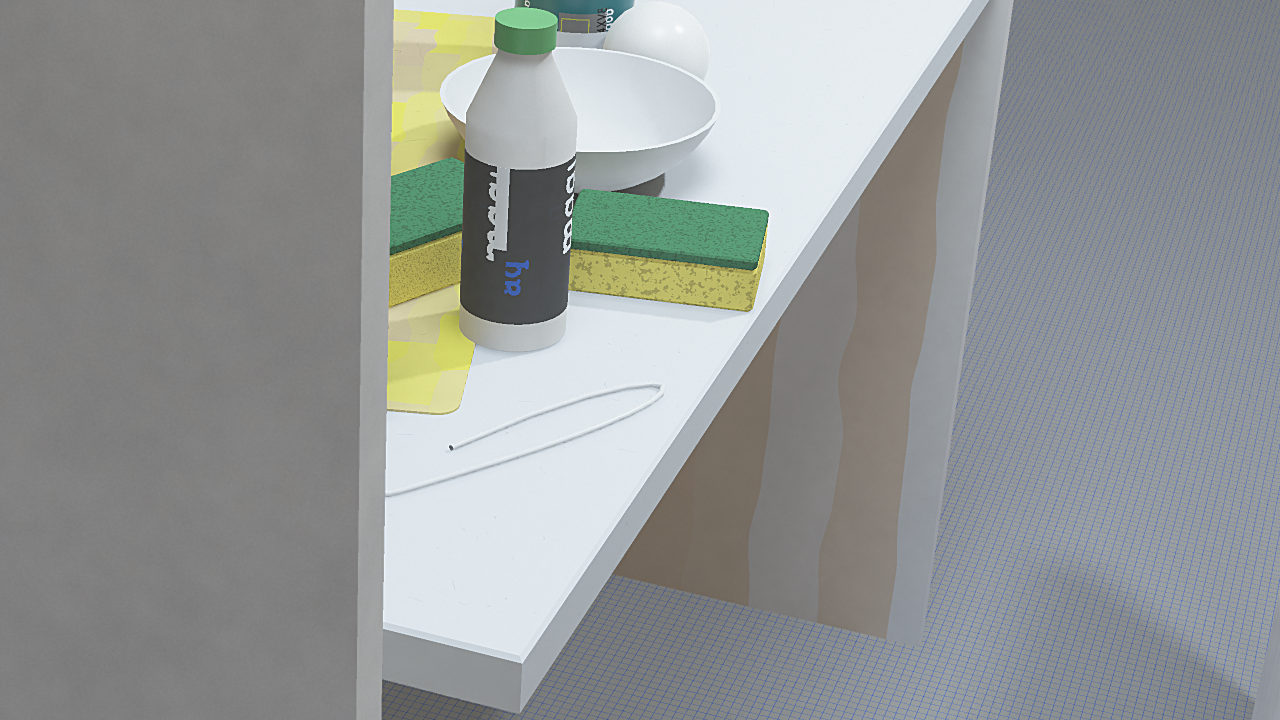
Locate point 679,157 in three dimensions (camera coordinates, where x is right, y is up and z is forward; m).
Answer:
(0.022, 0.114, 1.366)

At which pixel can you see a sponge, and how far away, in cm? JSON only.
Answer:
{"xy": [667, 249], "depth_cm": 125.7}

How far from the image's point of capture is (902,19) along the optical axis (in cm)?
169.0

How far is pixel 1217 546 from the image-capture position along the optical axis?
2.316m

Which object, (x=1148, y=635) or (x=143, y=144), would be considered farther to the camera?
(x=1148, y=635)

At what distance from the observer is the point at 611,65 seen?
1466 mm

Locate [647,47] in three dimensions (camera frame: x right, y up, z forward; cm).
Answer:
(0.5, 18.9, 146.7)

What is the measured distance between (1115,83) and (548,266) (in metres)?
2.358

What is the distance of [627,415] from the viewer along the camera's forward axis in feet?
3.794

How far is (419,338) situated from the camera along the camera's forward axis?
121.5 centimetres

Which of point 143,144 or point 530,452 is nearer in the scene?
point 143,144

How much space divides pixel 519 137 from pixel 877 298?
88.3cm

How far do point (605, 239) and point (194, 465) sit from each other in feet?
1.763

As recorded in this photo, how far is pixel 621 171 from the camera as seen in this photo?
4.414ft

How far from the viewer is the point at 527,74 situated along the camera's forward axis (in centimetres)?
115.3

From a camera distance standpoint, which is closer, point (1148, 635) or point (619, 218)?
point (619, 218)

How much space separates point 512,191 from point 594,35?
0.362m

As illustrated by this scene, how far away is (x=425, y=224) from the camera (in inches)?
49.16
